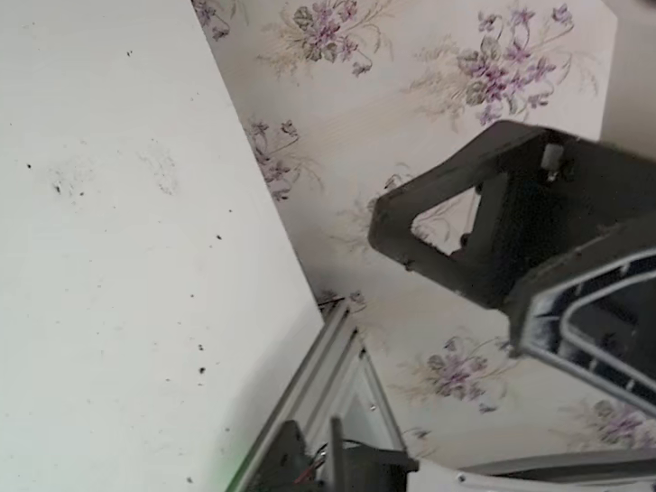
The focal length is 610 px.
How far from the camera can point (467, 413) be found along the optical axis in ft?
2.782

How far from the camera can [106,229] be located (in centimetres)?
47.8

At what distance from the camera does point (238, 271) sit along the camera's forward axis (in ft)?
2.062

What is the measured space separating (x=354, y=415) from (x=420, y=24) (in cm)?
45.1

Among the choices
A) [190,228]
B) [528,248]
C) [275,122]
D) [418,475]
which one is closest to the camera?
[528,248]

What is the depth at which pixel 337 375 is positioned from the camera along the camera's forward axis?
769 mm

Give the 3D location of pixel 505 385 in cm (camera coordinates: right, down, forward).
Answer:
(23.7, 17.1, 81.4)

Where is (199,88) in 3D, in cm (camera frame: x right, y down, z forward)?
(-13.5, -15.7, 63.7)

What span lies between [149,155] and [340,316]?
0.363 metres

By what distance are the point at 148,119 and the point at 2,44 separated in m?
0.144

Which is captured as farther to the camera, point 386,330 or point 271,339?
point 386,330

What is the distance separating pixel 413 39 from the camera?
2.240 ft

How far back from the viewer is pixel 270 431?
613mm

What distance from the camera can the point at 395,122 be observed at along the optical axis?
72.6 cm

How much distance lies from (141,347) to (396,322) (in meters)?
0.420

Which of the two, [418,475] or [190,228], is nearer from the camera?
[418,475]

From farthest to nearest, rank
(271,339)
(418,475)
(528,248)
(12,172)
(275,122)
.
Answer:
(275,122)
(271,339)
(418,475)
(12,172)
(528,248)

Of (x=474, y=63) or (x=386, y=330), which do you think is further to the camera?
(x=386, y=330)

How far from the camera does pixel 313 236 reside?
2.687ft

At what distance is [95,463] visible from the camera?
0.427 metres

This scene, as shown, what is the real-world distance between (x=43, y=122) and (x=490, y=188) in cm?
35.3

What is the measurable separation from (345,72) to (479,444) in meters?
0.513

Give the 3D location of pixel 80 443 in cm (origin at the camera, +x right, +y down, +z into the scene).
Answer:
(-16.6, 12.4, 42.1)
